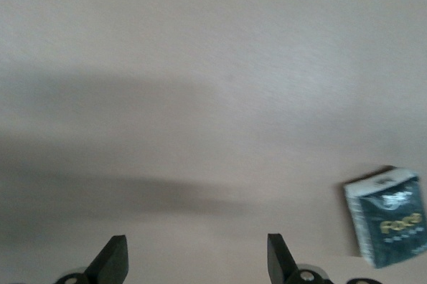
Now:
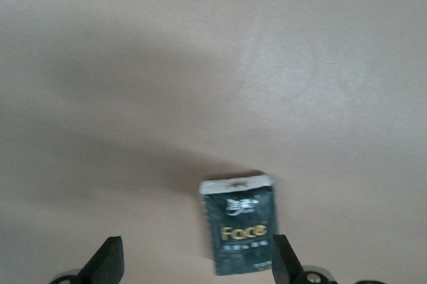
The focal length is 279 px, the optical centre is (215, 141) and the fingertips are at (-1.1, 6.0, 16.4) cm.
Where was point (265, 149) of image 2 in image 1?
[394, 145]
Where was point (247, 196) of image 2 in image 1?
[399, 189]
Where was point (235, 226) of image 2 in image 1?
[392, 218]
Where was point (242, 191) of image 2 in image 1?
[394, 186]
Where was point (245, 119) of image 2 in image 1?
[372, 123]
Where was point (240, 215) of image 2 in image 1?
[396, 208]
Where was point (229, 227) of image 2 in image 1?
[387, 221]
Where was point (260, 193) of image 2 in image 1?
[410, 185]
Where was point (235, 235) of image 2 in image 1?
[394, 227]
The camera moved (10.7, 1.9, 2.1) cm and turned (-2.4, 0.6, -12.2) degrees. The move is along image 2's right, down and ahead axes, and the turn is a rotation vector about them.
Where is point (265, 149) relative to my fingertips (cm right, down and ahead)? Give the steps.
In image 1: (394, 145)
Lens distortion: small
Without the rotation = (394, 145) rotated by (2.4, -0.6, 12.2) degrees = (386, 171)
Shift in x = 386 - 265 = 121 px
Pixels from centre = 386 - 215 = 171 px
Depth = (focal length * move right - pixels from centre * move ahead) / shift = (279 * 10.7 - 171 * 2.1) / 121 = (2985.3 - 359.1) / 121 = 2626.2 / 121 = 21.7 cm
Right of the camera = (x - centre x) * depth / focal length = (265 - 215) * 21.7 / 279 = 3.9 cm
Down from the camera = (y - centre y) * depth / focal length = (149 - 141) * 21.7 / 279 = 0.6 cm
From the fingertips = (right, down, depth) - fingertips = (3.9, 0.6, 21.7) - (-1.1, 6.0, 16.4) = (5.0, -5.4, 5.3) cm
Is that point where the fingertips would close? no
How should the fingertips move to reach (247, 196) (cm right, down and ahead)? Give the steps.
In image 1: (399, 189)
Lens distortion: small
Without the rotation = (399, 189) rotated by (2.4, -0.6, 12.2) degrees = (380, 214)
Shift in x = 380 - 247 = 133 px
Pixels from centre = 380 - 215 = 165 px
Depth = (focal length * move right - pixels from centre * move ahead) / shift = (279 * 10.7 - 165 * 2.1) / 133 = (2985.3 - 346.5) / 133 = 2638.8 / 133 = 19.8 cm
Right of the camera = (x - centre x) * depth / focal length = (247 - 215) * 19.8 / 279 = 2.3 cm
Down from the camera = (y - centre y) * depth / focal length = (196 - 141) * 19.8 / 279 = 3.9 cm
From the fingertips = (right, down, depth) - fingertips = (2.3, 3.9, 19.8) - (-1.1, 6.0, 16.4) = (3.4, -2.1, 3.4) cm
Is that point where the fingertips would close? no
